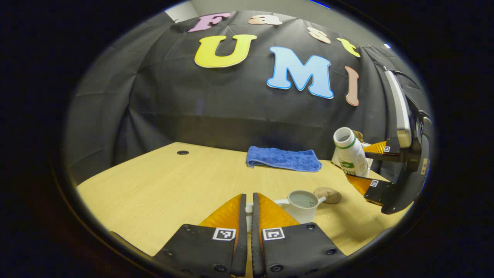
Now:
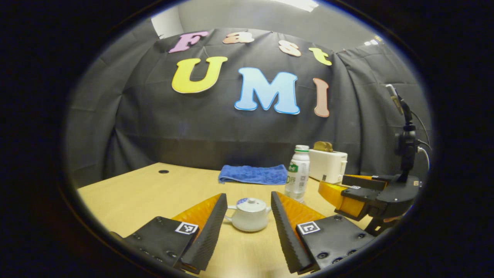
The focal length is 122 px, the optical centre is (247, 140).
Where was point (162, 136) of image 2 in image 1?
[182, 113]
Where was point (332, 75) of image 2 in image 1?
[361, 66]
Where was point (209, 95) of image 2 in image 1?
[237, 71]
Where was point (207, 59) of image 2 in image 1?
[234, 36]
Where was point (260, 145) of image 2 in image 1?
[291, 127]
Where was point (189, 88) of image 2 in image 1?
[215, 63]
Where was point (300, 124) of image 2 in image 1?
[333, 110]
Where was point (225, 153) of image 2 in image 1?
[253, 133]
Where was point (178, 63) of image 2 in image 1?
[201, 40]
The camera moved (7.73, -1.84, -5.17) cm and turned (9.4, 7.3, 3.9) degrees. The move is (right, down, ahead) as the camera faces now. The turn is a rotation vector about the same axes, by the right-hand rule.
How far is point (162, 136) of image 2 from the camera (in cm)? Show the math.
In image 1: (182, 113)
Lens distortion: too large to triangulate
Estimated depth ≈ 62.5 cm
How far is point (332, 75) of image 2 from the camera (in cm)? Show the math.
In image 1: (361, 66)
Lens distortion: too large to triangulate
Estimated depth ≈ 72.4 cm
